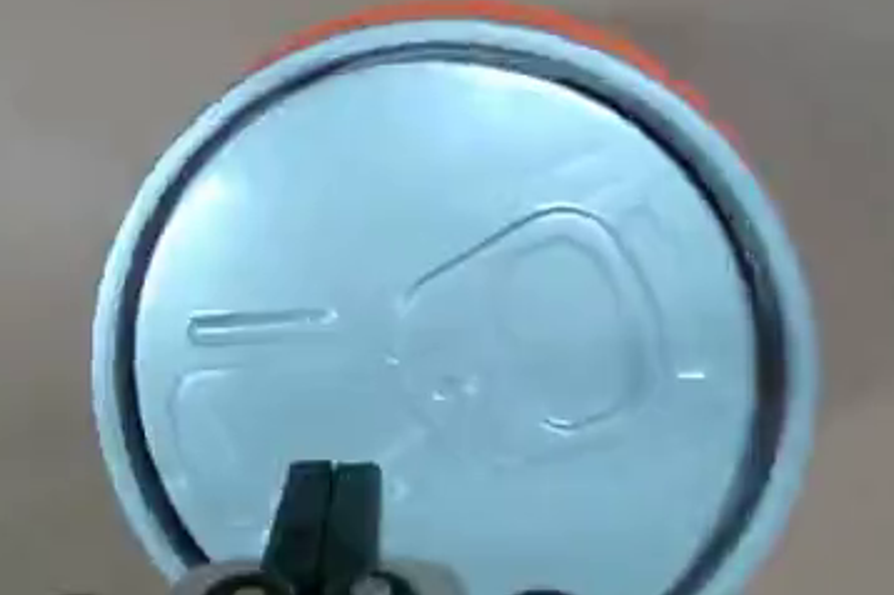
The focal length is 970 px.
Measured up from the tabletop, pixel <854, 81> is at 0 millimetres.
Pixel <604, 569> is 214 millimetres above the tabletop.
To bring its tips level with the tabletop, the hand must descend 264 millimetres.
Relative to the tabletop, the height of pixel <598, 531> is 214 millimetres.
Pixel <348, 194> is 214 millimetres above the tabletop.
